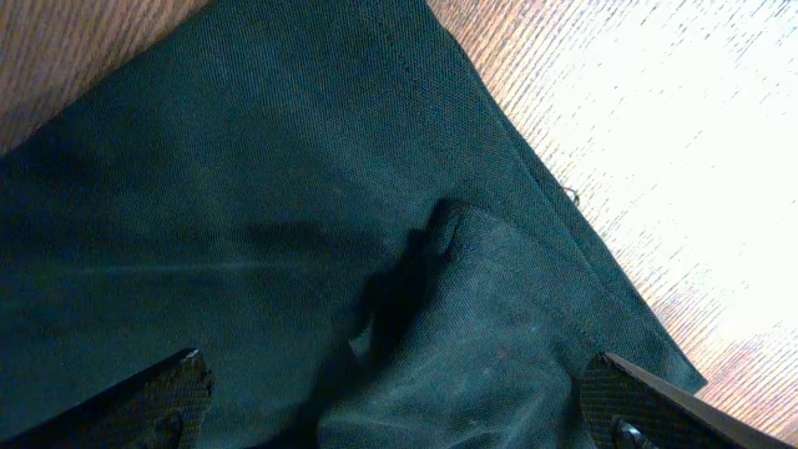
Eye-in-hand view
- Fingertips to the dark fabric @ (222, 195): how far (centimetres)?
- 10 centimetres.
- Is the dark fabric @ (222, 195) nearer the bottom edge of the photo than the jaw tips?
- No.
